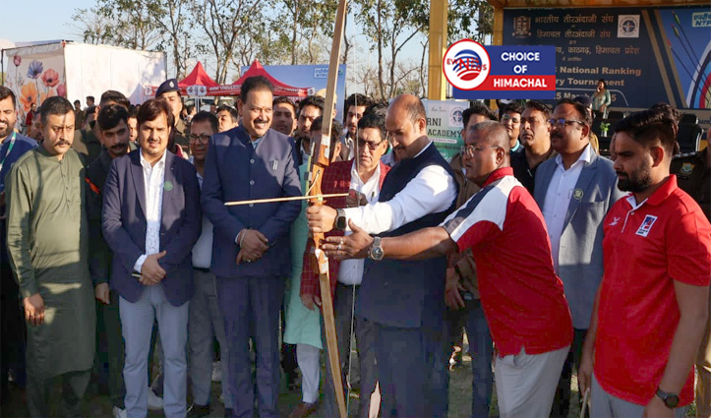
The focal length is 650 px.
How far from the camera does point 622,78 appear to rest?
17.3 metres

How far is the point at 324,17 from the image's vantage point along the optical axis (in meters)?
24.6

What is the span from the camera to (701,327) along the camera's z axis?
2.17 metres

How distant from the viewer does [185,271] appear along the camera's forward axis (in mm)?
3863

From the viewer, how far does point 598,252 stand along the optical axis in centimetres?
351

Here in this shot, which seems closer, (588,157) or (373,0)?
(588,157)

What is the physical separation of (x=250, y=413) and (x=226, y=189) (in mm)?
1335

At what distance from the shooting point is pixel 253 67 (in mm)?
20391

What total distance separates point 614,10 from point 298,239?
15809 millimetres

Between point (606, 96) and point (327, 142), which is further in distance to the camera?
point (606, 96)

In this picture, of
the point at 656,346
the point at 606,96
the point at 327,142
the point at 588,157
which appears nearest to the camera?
the point at 656,346

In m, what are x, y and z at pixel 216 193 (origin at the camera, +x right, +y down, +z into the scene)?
(-0.82, -0.09, 3.82)

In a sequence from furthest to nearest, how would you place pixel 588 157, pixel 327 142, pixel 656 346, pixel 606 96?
pixel 606 96 > pixel 588 157 > pixel 327 142 > pixel 656 346

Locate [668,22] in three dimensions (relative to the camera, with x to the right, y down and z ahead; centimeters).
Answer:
(810, -484, 1675)

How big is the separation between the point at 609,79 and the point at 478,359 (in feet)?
50.8

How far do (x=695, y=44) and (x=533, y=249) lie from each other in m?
16.7

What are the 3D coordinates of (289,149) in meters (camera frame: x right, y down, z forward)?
(-0.40, -0.37, 3.96)

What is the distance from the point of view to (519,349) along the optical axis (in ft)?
8.84

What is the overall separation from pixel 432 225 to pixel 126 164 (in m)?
1.95

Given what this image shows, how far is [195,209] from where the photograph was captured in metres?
3.92

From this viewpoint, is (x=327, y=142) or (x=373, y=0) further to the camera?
(x=373, y=0)

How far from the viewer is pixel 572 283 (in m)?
3.55

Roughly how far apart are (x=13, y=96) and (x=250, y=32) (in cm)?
2960
